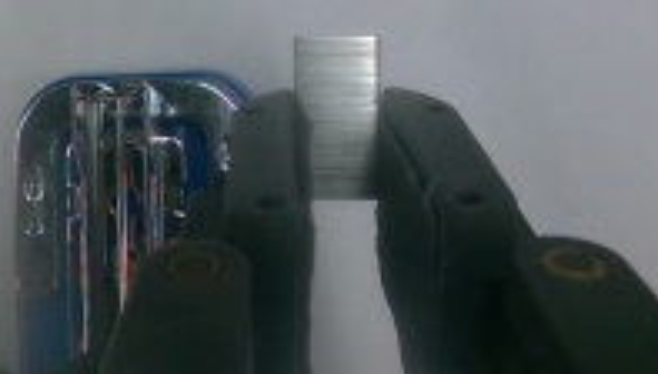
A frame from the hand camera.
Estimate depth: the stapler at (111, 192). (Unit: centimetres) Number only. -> 15.4
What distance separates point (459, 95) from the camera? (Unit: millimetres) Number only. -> 181
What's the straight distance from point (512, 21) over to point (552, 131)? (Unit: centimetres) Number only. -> 2.9
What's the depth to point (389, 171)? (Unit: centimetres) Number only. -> 10.1
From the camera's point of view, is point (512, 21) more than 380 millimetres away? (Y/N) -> N
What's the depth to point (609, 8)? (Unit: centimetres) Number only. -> 18.4
